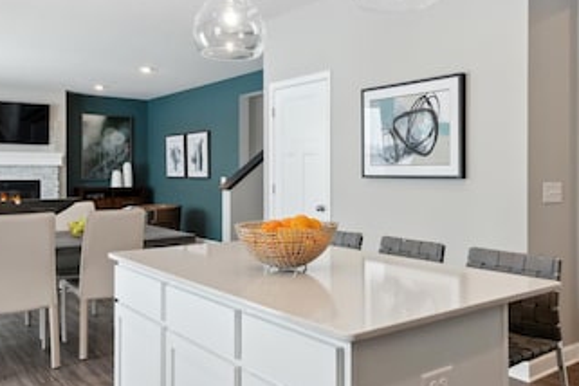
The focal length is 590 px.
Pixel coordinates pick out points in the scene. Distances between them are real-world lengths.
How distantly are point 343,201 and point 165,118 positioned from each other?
21.7ft

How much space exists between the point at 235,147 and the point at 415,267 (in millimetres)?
6614

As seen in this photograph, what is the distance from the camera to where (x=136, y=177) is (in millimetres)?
10979

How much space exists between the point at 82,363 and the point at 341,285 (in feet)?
8.61

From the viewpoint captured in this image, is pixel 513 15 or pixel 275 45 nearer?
pixel 513 15

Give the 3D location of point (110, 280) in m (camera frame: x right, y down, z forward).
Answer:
(-1.20, 0.59, 4.05)

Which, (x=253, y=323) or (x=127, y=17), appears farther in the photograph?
(x=127, y=17)

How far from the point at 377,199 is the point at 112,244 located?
188 cm

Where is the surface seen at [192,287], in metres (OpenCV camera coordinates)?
(-0.31, 0.31, 1.93)

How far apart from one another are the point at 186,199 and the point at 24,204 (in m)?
4.52

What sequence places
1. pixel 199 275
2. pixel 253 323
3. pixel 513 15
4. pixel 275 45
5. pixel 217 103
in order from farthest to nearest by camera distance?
pixel 217 103 → pixel 275 45 → pixel 513 15 → pixel 199 275 → pixel 253 323

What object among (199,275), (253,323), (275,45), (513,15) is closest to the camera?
(253,323)

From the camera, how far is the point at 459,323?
1.56 metres

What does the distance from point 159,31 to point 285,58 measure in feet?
4.89

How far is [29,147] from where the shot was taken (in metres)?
9.79

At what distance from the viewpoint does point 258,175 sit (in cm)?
693

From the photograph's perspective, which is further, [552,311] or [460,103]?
[460,103]

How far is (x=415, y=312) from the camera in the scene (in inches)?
57.7

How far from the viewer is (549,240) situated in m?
3.42

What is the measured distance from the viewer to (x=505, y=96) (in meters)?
3.37

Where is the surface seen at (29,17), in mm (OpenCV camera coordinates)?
(-2343, -1600, 5381)

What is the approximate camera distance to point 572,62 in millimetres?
3571

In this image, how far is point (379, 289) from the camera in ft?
5.87
